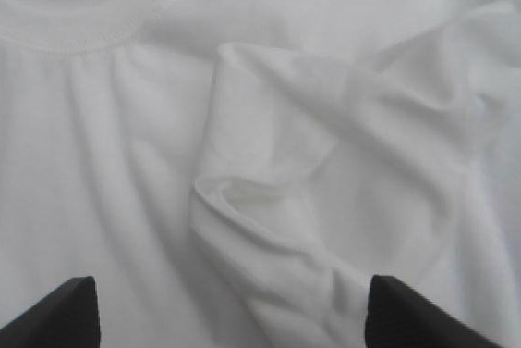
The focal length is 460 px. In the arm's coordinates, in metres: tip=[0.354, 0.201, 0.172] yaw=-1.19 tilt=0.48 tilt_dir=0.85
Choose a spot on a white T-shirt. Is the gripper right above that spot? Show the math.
White T-shirt: at (45, 219)
Where the gripper would land: (269, 273)
Gap right in the image ≈ -0.124 m
Gap up in the image ≈ 0.022 m
Image right, in the arm's axes = (cos(yaw), sin(yaw)) = (cos(-1.19), sin(-1.19)) = (0.372, -0.928)
Image up, in the arm's axes = (-sin(yaw), cos(yaw)) = (0.928, 0.372)
Move = gap right · image right + gap up · image up = -0.124 · (0.372, -0.928) + 0.022 · (0.928, 0.372) = (-0.026, 0.123) m
New position = tip + move = (0.354, 0.201) + (-0.026, 0.123) = (0.328, 0.324) m
Length of the move = √((-0.026)² + 0.123²) = 0.126 m
Lined up (within 0.02 m)? 0.126 ≥ 0.02, so no
